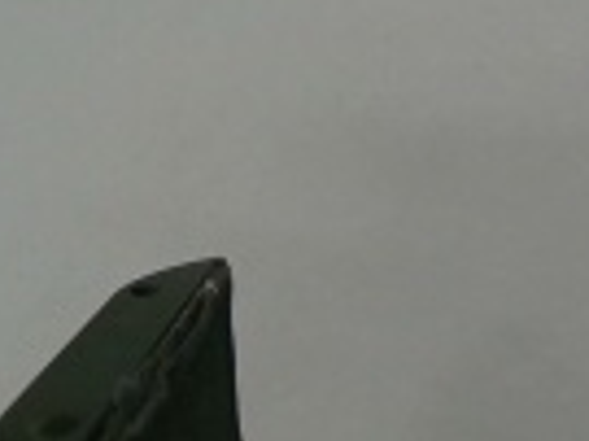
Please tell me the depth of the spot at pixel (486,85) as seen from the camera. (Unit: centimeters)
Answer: 16.1 centimeters
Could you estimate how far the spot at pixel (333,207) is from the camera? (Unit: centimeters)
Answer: 15.4 centimeters
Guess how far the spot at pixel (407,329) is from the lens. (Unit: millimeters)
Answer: 137 millimeters
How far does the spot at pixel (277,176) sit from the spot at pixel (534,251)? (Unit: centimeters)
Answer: 4.5 centimeters
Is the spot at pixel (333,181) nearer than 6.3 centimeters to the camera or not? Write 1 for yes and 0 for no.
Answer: 0
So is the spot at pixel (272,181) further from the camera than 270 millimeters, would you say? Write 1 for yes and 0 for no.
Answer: 0
